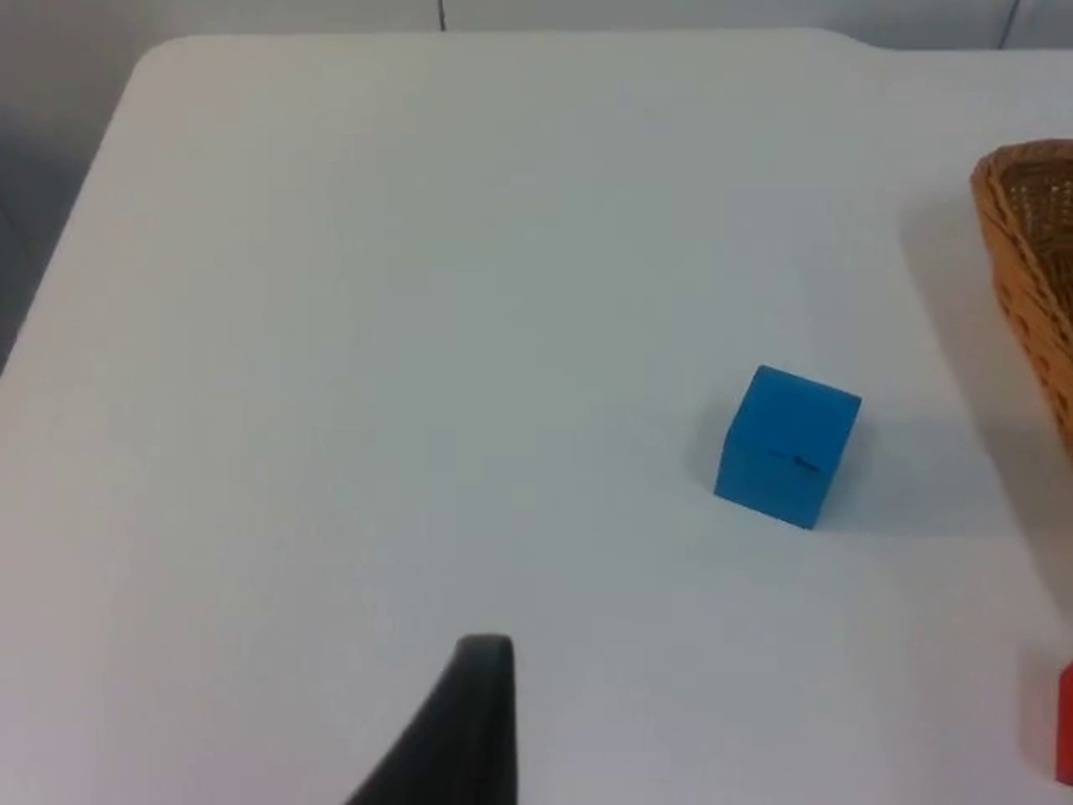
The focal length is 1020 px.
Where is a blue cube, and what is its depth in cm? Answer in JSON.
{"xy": [792, 426], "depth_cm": 45.8}
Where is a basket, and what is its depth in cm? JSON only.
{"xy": [1023, 183], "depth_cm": 54.8}
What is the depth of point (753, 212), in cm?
61.2
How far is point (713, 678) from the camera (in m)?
0.440
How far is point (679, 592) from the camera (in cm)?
46.4
